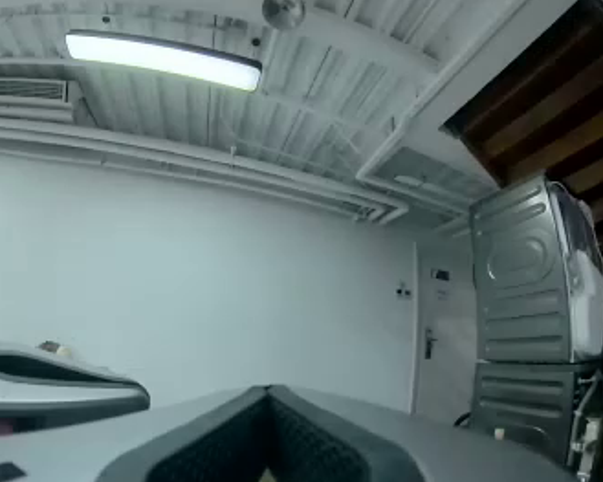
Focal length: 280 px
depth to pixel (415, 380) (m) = 2.7
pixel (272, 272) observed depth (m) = 2.5
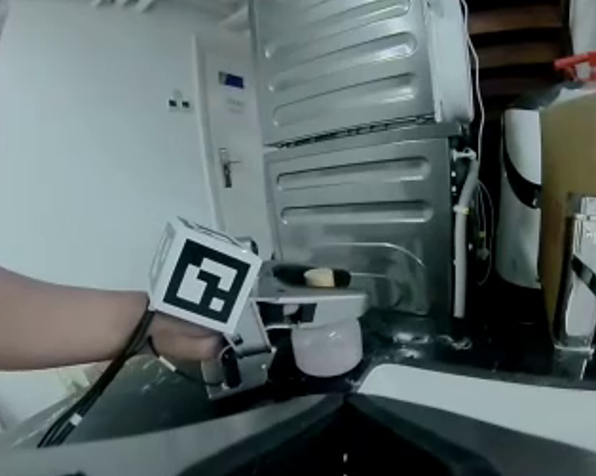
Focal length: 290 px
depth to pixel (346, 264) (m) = 0.7
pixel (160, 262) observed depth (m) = 0.2
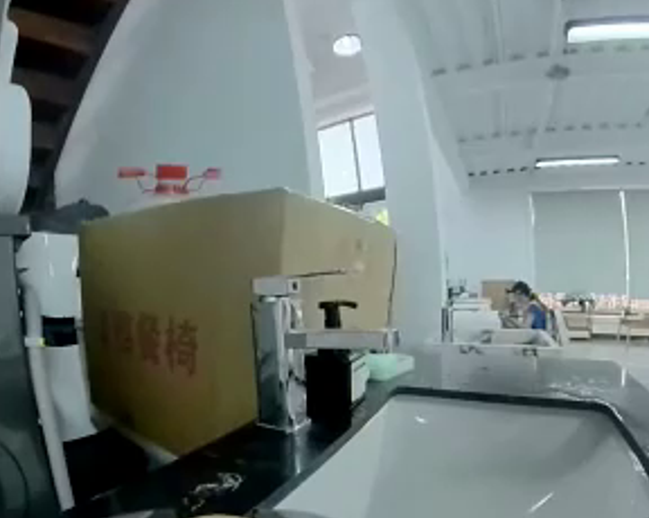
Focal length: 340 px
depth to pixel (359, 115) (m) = 5.0
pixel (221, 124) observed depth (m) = 1.2
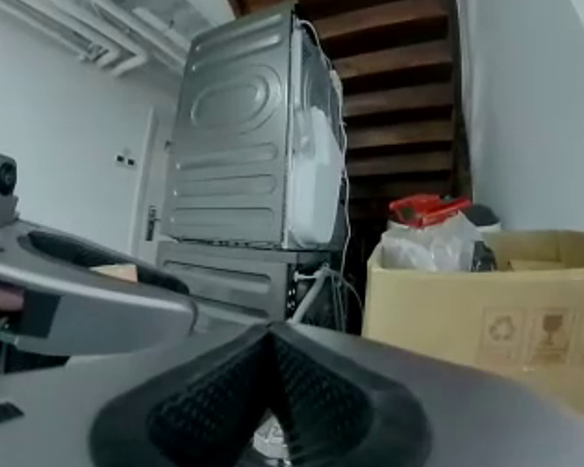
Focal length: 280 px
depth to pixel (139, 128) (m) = 2.2
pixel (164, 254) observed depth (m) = 0.9
